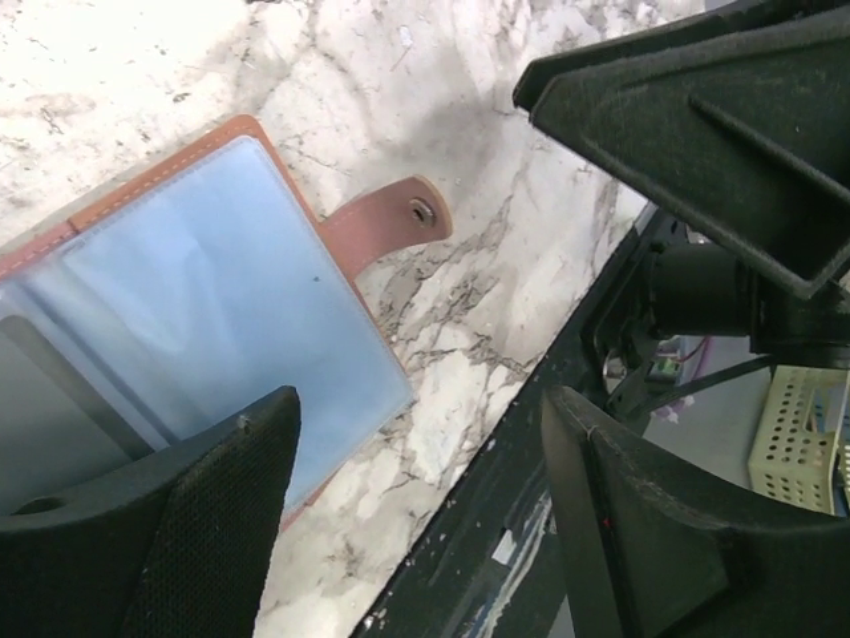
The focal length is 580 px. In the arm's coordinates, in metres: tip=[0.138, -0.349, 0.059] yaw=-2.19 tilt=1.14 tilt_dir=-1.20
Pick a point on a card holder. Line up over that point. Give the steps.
Card holder: at (186, 291)
Where the gripper would land: (331, 387)
Gap right in the image ~ -0.041 m
Gap up in the image ~ 0.027 m
Image right, in the arm's axes = (cos(yaw), sin(yaw)) = (cos(-2.19), sin(-2.19)) = (-0.580, -0.814)
Image up, in the arm's axes = (-sin(yaw), cos(yaw)) = (0.814, -0.580)
Move = gap right * image right + gap up * image up = -0.041 * (-0.580, -0.814) + 0.027 * (0.814, -0.580) = (0.046, 0.018) m
New position = tip + move = (0.138, -0.349) + (0.046, 0.018) = (0.184, -0.331) m
Length of the move = sqrt(0.046**2 + 0.018**2) = 0.049 m
Lined up before the move (within 0.02 m)? 0.049 >= 0.02, so no
